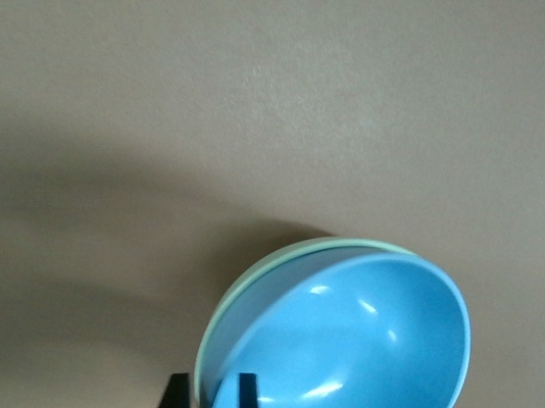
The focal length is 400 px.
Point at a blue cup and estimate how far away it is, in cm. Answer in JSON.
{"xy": [350, 328], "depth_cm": 22.4}
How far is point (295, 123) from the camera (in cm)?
20.4
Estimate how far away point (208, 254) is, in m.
0.219
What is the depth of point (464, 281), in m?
0.245
